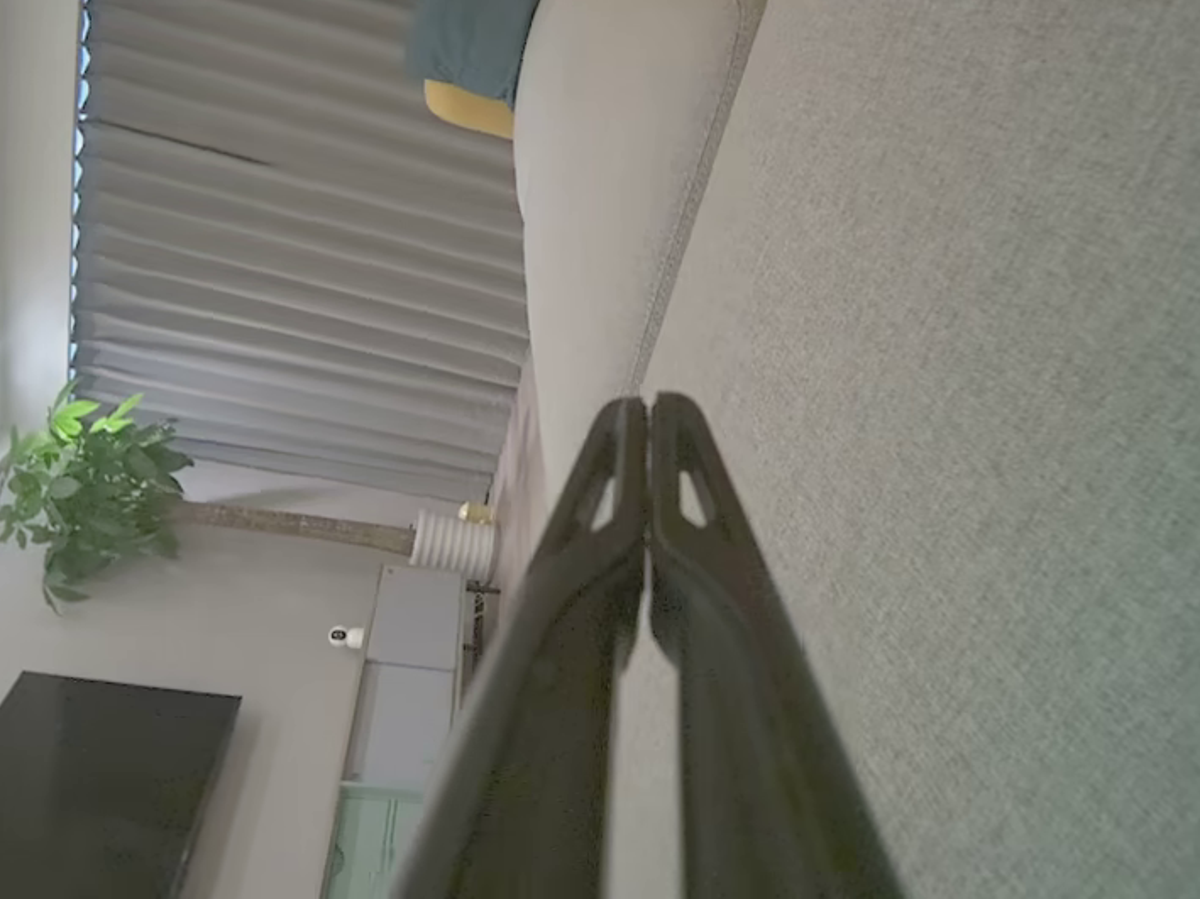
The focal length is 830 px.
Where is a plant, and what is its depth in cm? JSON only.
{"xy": [87, 481], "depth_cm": 318.5}
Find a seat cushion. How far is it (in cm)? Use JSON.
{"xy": [628, 126], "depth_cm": 75.8}
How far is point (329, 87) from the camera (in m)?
3.553
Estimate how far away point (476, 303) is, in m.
4.053
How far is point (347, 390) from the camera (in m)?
4.157
